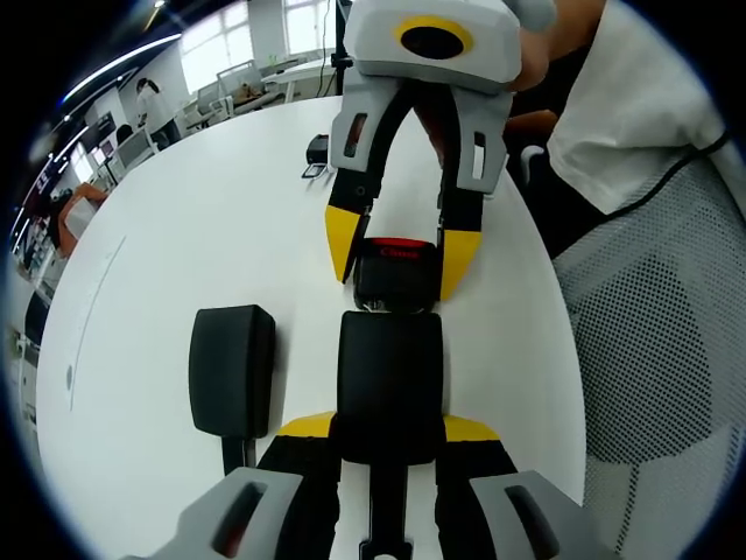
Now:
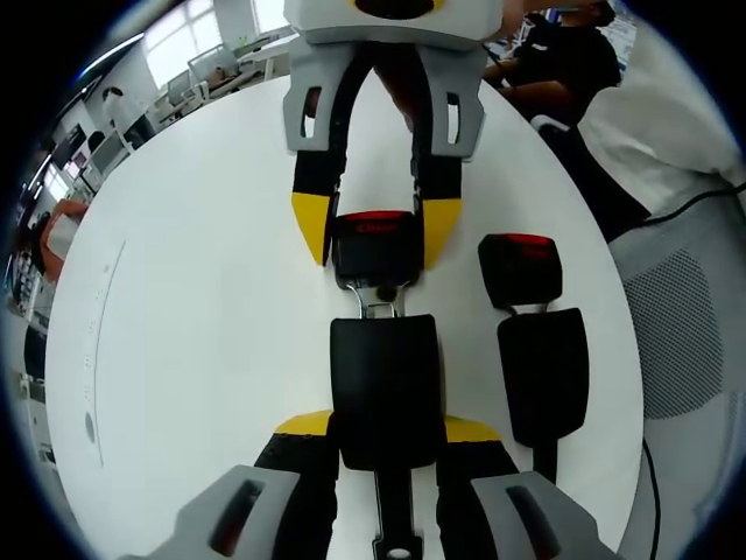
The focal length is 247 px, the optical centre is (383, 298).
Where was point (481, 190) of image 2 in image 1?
[404, 198]
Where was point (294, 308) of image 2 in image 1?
[210, 289]
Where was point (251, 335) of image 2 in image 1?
[179, 307]
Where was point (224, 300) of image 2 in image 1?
[172, 279]
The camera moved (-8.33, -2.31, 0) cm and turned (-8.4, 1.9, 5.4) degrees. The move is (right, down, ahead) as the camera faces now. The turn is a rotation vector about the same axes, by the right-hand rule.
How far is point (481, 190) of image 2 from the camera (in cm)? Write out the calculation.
Match in image 1: (404, 198)
Lens distortion: too large to triangulate
Estimated depth ≈ 18.8 cm
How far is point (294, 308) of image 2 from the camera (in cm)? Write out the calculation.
Match in image 1: (210, 289)
Lens distortion: too large to triangulate
Estimated depth ≈ 15.1 cm
